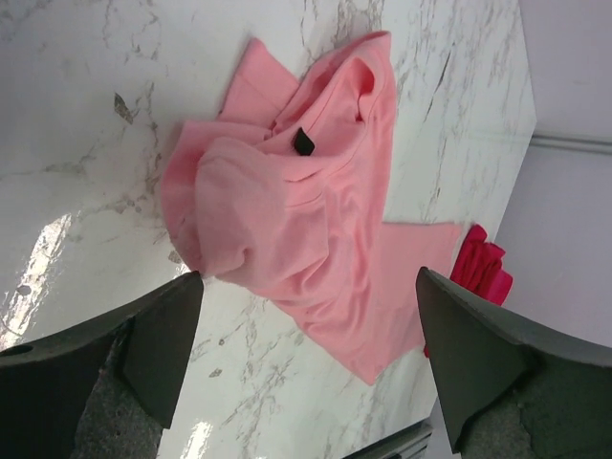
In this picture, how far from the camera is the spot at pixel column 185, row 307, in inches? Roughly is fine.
5 in
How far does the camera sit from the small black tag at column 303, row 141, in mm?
251 mm
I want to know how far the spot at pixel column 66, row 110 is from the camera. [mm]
162 mm
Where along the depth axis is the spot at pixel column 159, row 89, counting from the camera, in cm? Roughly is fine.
19 cm
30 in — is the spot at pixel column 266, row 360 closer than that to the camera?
Yes
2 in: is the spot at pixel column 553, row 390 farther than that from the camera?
Yes
